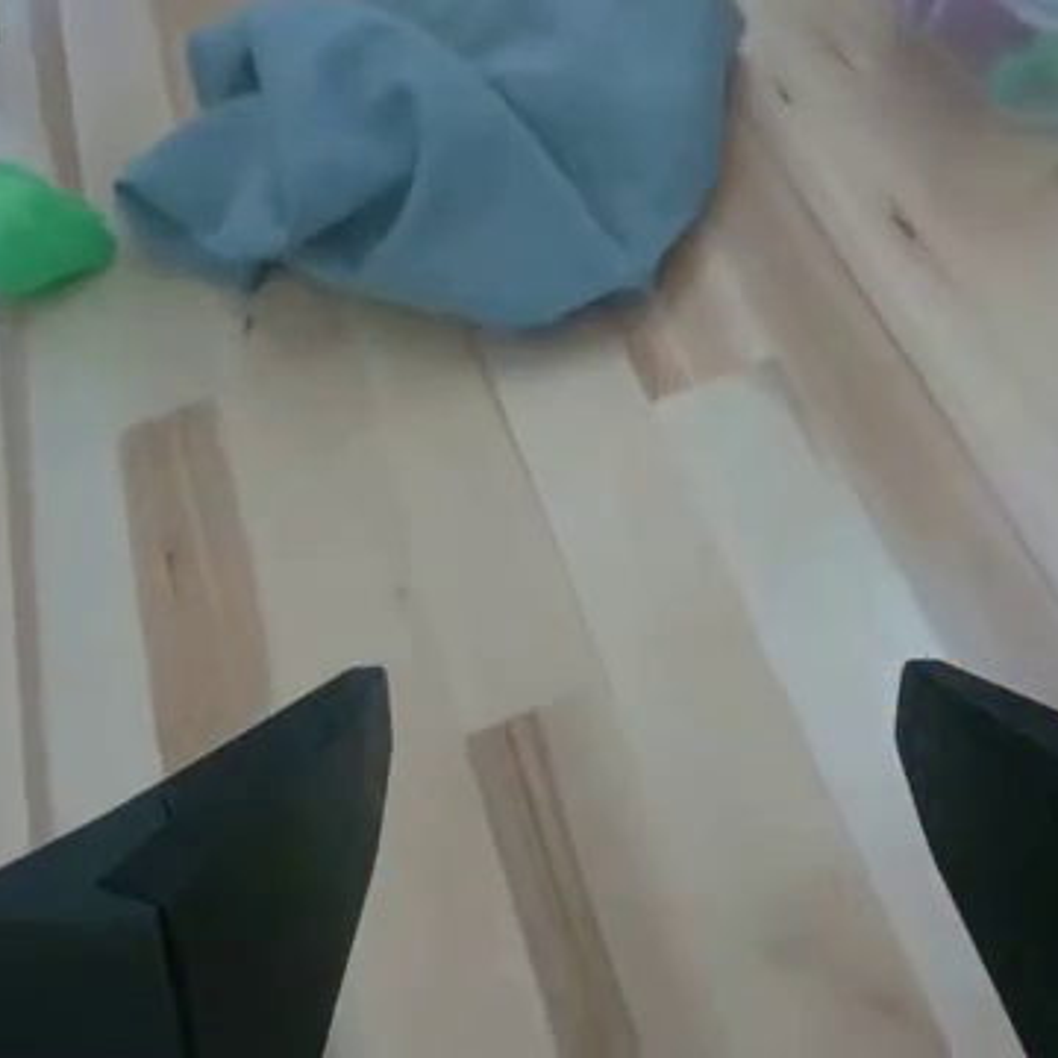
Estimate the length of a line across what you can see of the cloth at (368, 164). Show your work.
Physical span ≈ 20.7 cm
Edge pixels: (130, 164), (715, 164)
Apparent span = 715 - 130 = 585 px
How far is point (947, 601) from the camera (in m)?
0.259
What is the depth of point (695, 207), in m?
0.317
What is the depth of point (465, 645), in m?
0.280
